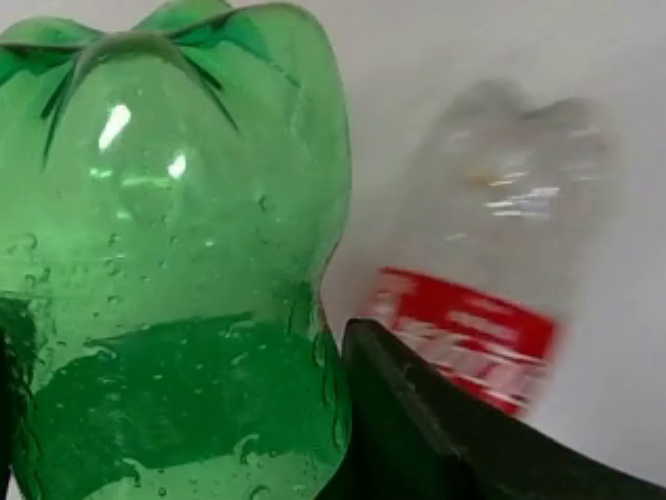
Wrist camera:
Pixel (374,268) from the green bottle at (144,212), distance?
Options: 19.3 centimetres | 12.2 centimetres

19.3 centimetres

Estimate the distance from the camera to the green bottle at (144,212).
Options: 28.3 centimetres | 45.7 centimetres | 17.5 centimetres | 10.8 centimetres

10.8 centimetres

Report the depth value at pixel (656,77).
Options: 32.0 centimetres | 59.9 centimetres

32.0 centimetres

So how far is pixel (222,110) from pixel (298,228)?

2.0 centimetres

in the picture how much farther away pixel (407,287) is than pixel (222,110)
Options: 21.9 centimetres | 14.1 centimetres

14.1 centimetres

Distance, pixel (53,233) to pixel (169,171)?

1.8 centimetres

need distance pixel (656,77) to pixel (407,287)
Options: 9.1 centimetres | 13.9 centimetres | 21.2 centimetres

13.9 centimetres

